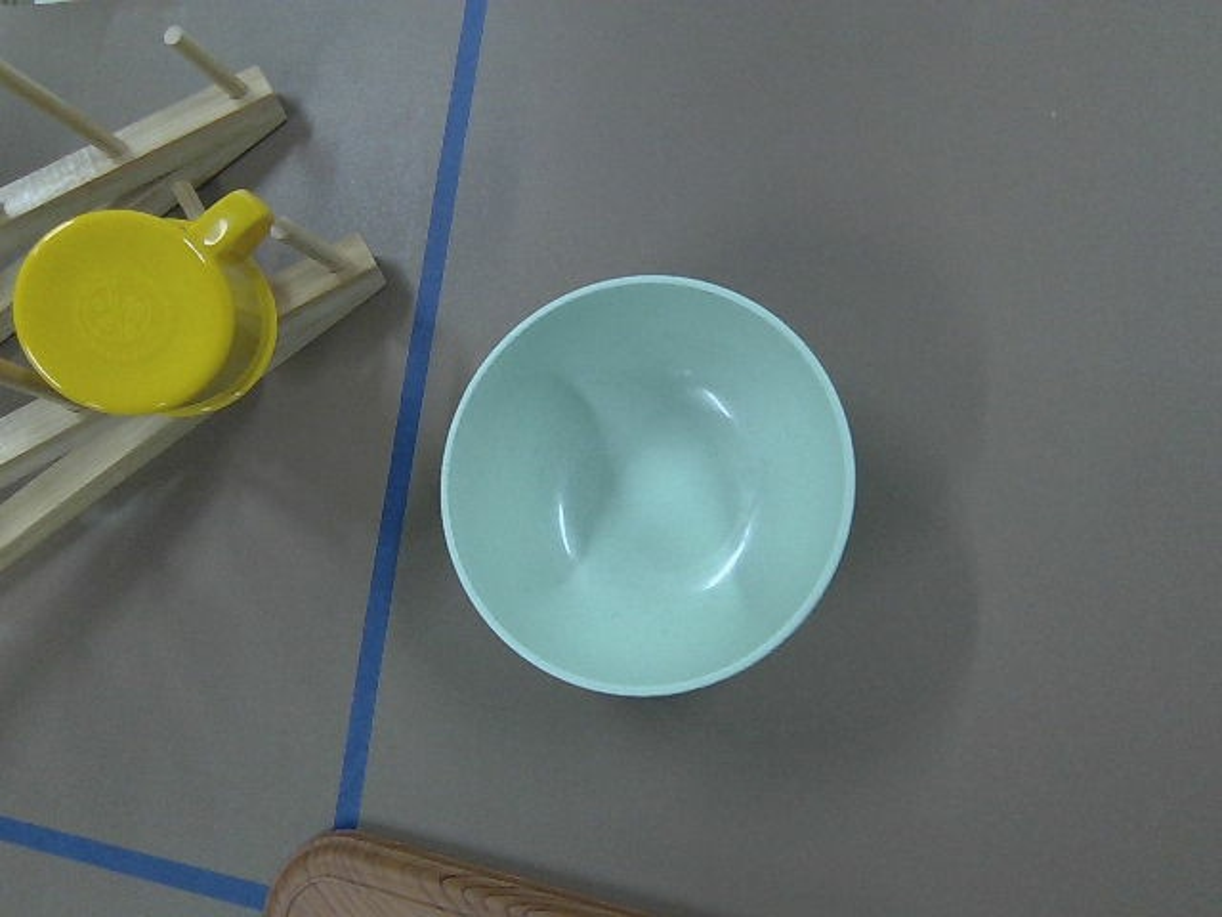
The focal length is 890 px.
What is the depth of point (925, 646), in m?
0.307
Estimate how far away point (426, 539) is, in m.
0.360
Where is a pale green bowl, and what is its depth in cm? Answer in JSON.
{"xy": [646, 469], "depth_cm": 33.6}
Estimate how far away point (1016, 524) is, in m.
0.306
